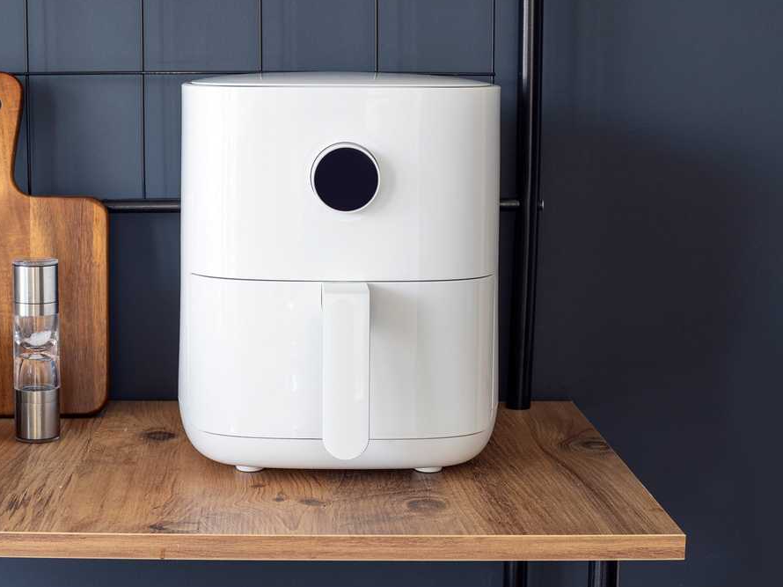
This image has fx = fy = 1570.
**Question:** 0.16 feet: is the pepper grinder at pixel column 37, row 348 wider than that? Write 1 for yes and 0 for no.
**Answer:** 0

**Question:** How wide must the gripper open to fit around the white air fryer at pixel column 340, row 269? Use a full sentence.
**Answer:** The breadth of the white air fryer at pixel column 340, row 269 is about 0.8 feet.

**Question:** What depth would a depth sensor at the camera report for the pepper grinder at pixel column 37, row 348? Use a full sentence.
**Answer:** Measured from the camera, the pepper grinder at pixel column 37, row 348 is 4.4 feet away.

**Question:** How long does the pepper grinder at pixel column 37, row 348 measure from end to end? Use a full sentence.
**Answer:** In the real world, the longest dimension of the pepper grinder at pixel column 37, row 348 is about 0.5 feet.

